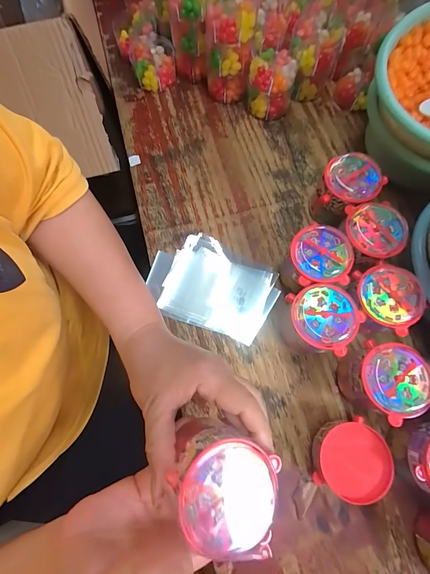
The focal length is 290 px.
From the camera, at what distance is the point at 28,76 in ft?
1.197

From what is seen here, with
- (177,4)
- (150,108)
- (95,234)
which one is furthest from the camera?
(150,108)

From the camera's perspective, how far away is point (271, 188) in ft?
1.314

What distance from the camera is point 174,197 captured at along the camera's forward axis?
400 mm

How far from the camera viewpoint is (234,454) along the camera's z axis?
0.186 meters

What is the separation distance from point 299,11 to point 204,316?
42.8 cm

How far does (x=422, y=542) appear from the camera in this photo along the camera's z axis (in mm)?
273

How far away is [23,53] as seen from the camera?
1.151 feet

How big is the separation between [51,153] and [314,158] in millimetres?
333

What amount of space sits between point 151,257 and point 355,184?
259 mm

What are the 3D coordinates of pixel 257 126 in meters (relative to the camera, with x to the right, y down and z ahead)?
(0.063, -0.238, 0.429)

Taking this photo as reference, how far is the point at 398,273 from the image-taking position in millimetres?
294

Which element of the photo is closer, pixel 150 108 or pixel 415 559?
pixel 415 559

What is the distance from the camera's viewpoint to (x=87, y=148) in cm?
40.6

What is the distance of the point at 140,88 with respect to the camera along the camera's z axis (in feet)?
1.475

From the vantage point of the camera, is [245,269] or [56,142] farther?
[245,269]

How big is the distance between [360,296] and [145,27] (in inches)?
20.21

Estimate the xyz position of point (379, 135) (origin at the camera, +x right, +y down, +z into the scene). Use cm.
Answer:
(22.2, -20.4, 38.8)

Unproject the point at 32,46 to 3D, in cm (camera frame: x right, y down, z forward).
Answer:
(-22.2, -29.2, 35.0)

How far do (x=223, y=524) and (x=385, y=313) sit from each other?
229 mm

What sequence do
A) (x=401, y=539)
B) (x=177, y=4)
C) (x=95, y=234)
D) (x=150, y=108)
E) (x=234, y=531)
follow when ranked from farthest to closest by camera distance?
1. (x=150, y=108)
2. (x=177, y=4)
3. (x=401, y=539)
4. (x=95, y=234)
5. (x=234, y=531)

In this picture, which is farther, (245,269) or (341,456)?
(245,269)

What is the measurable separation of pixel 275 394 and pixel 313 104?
42.0 centimetres
